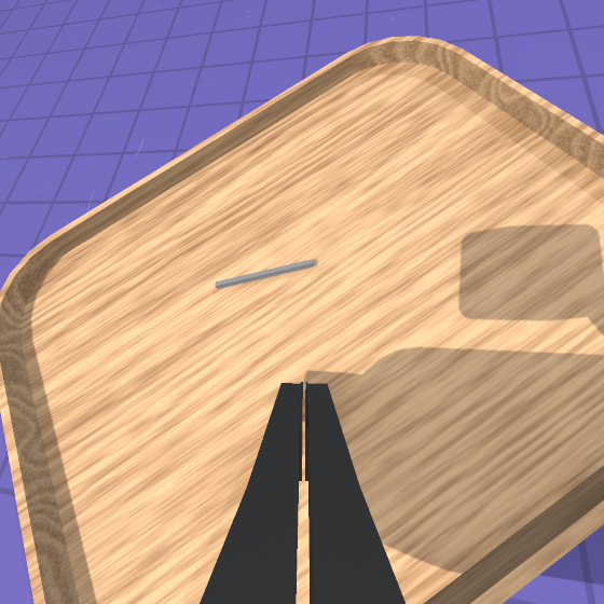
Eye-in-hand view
**Question:** Can you see whether the point at x=467, y=26 or the tray at x=386, y=315 is farther from the camera?
(A) the point at x=467, y=26 (B) the tray at x=386, y=315
**Answer:** A

**Question:** Give the 3D distance separating the tray at x=386, y=315 and the point at x=90, y=154.
(A) 23.1 inches (B) 38.3 inches (C) 13.9 inches (D) 8.4 inches
**Answer:** D

**Question:** Quick check: how far is the point at x=493, y=158 from the point at x=259, y=49?
(A) 11.4 inches (B) 6.7 inches
**Answer:** B

